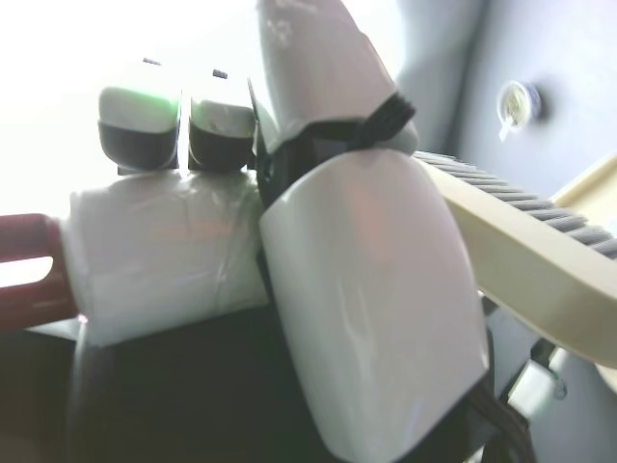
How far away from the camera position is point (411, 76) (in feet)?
1.140

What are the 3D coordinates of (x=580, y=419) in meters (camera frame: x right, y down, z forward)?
(0.313, 0.197, 0.332)

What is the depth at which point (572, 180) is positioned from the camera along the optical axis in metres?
0.254

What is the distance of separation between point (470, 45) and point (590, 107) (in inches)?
6.34

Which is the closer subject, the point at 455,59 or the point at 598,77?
the point at 598,77

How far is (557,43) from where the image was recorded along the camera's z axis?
230 mm

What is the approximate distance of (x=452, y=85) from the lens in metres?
0.360

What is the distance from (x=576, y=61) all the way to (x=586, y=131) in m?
0.054

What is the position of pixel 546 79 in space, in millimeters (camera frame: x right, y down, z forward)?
(203, -145, 250)

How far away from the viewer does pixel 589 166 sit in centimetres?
23.4

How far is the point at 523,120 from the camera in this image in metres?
0.268

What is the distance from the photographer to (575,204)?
9.70 inches

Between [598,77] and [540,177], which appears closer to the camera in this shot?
[598,77]

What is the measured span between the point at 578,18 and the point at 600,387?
0.335 m

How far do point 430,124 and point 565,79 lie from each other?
17.4 cm

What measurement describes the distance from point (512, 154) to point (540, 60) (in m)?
0.091

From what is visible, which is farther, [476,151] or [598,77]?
[476,151]

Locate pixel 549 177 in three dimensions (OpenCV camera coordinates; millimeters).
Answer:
(224, -66, 276)

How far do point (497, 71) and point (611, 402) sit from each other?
35.0 centimetres

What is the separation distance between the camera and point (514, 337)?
0.416 m

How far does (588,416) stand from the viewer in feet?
1.043
